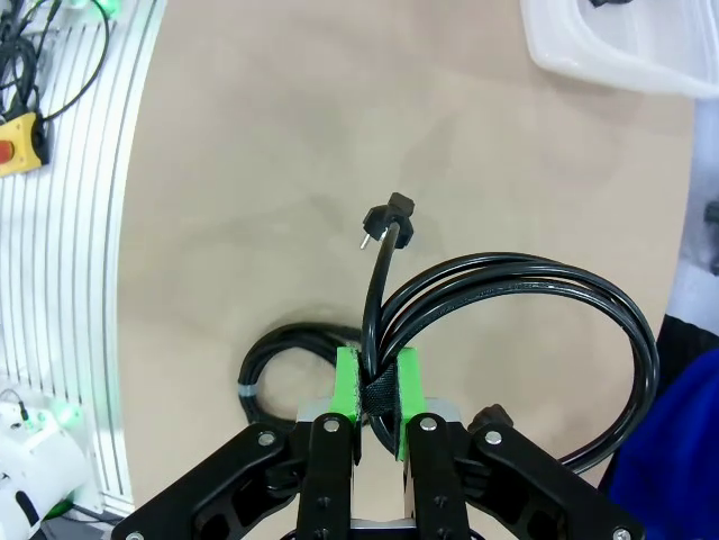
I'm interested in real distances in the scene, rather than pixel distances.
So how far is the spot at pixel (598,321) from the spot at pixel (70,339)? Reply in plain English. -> Estimated: 71 cm.
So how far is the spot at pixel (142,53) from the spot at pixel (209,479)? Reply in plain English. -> Estimated: 57 cm.
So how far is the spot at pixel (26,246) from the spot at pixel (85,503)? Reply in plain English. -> Estimated: 48 cm.
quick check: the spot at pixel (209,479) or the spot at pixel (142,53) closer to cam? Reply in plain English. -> Closer: the spot at pixel (209,479)
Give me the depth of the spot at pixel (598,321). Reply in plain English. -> Maybe 38 cm.
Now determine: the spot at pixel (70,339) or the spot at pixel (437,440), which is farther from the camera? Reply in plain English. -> The spot at pixel (70,339) sits farther back.
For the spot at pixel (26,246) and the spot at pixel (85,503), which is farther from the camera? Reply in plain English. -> The spot at pixel (85,503) is the farther one.
